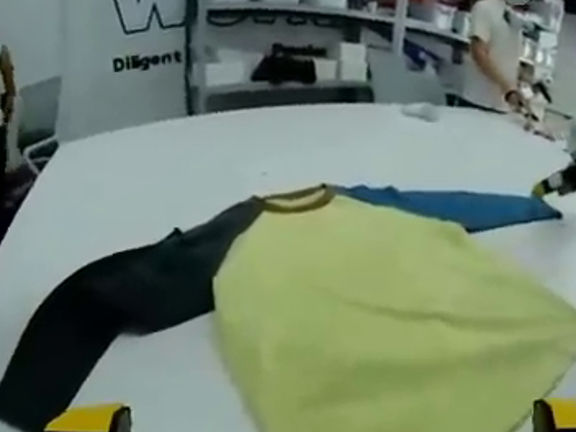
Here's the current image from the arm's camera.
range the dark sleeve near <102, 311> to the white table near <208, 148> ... 522 mm
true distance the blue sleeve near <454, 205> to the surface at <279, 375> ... 400 mm
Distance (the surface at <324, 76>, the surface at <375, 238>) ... 2226 mm
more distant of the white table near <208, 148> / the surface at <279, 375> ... the white table near <208, 148>
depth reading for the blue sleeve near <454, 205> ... 505 mm
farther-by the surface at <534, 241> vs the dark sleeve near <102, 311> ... 133 mm
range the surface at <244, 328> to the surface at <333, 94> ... 2812 mm
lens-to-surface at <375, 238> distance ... 421 mm
